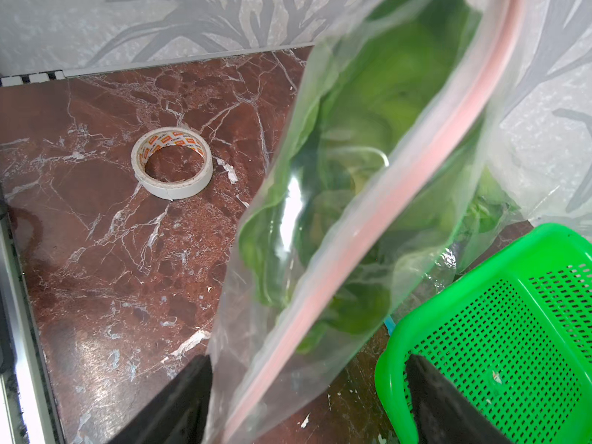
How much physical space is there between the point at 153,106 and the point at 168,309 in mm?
281

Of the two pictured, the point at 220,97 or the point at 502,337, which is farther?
the point at 220,97

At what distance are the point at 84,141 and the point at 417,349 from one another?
0.497m

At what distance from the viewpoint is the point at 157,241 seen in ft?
0.999

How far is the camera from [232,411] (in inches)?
2.66

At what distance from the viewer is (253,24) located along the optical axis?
528 mm

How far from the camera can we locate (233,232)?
0.329m

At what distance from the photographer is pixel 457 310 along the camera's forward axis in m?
0.345

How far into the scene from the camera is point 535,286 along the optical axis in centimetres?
37.4

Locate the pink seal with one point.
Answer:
(383, 200)

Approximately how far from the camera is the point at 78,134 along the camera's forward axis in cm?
34.0

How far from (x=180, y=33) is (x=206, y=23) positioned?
52 millimetres

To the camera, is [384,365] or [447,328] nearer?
[384,365]

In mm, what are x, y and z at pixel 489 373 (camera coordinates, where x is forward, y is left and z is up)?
(315, -255, -186)

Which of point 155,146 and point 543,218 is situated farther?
point 543,218

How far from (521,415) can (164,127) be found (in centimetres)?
58.0

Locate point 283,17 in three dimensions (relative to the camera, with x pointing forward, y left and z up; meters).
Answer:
(0.548, 0.026, 0.416)

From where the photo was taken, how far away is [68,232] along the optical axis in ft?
0.948

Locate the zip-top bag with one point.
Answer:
[345, 245]
